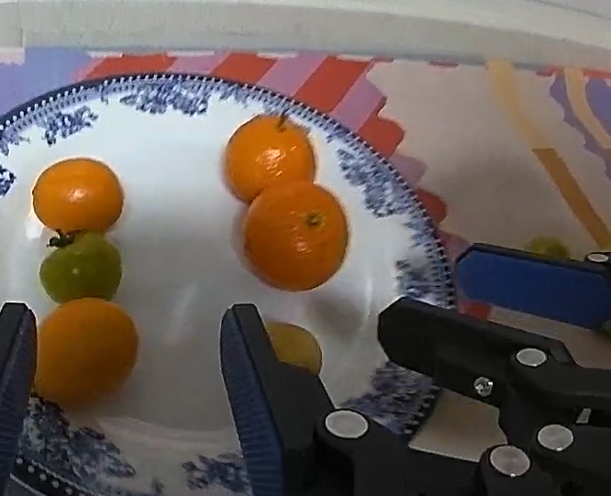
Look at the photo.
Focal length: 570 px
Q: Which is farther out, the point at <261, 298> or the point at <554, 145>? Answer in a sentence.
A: Of the pair the point at <261, 298> and the point at <554, 145>, the one farther out is the point at <554, 145>.
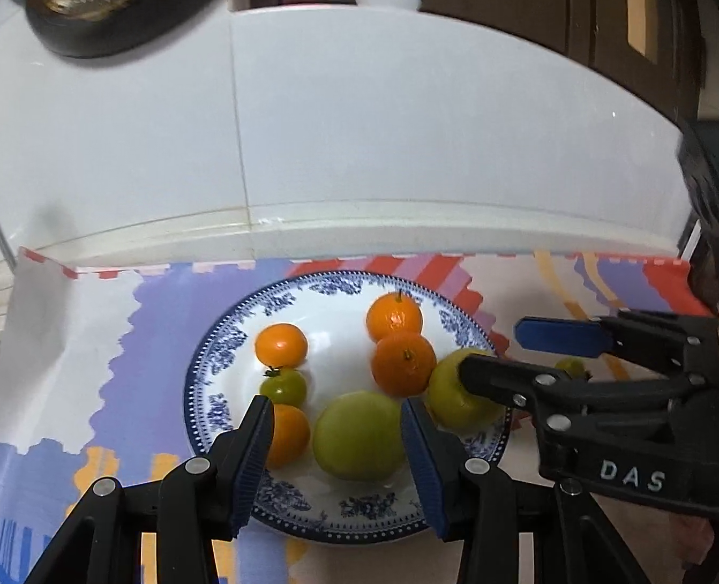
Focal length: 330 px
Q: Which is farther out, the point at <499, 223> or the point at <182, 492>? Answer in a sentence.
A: Of the pair the point at <499, 223> and the point at <182, 492>, the one farther out is the point at <499, 223>.
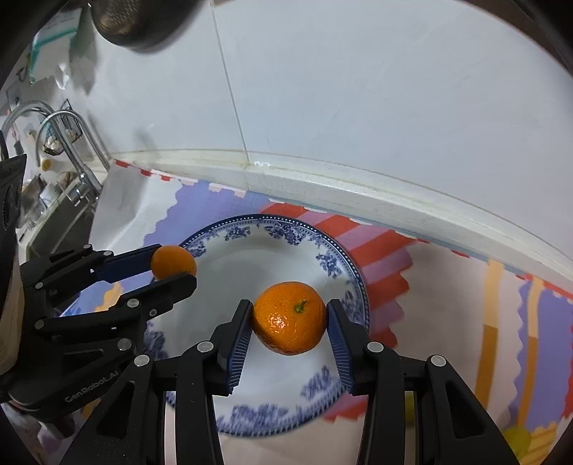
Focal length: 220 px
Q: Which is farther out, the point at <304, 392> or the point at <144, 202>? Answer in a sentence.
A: Of the pair the point at <304, 392> and the point at <144, 202>, the one farther out is the point at <144, 202>.
